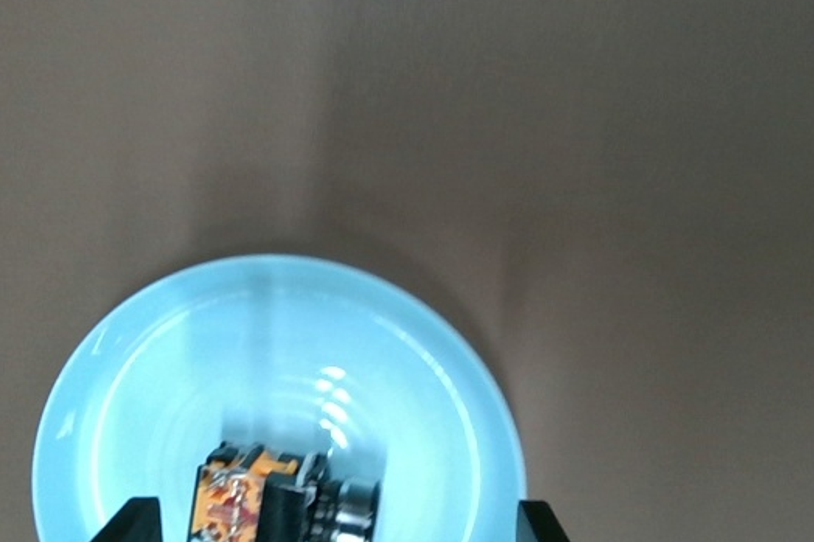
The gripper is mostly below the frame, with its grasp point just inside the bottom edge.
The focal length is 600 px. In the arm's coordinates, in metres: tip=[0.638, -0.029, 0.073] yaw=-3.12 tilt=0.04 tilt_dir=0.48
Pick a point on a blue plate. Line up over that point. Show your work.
Blue plate: pixel (107, 378)
Spot straight below the gripper: (357, 445)
Offset right in the picture: about -0.093 m
Offset up in the picture: about 0.029 m
Picture right, in the arm's axes = (cos(yaw), sin(yaw)) = (cos(-3.12), sin(-3.12)) = (-1.000, -0.022)
Picture up, in the arm's axes = (-sin(yaw), cos(yaw)) = (0.022, -1.000)
Move = offset right * picture right + offset up * picture up = -0.093 * (-1.000, -0.022) + 0.029 * (0.022, -1.000) = (0.094, -0.027) m
Target = tip + move = (0.638, -0.029) + (0.094, -0.027) = (0.732, -0.056) m
Distance to move = sqrt(0.094^2 + (-0.027)^2) = 0.098 m
Lined up already (within 0.02 m)? 0.098 >= 0.02, so no
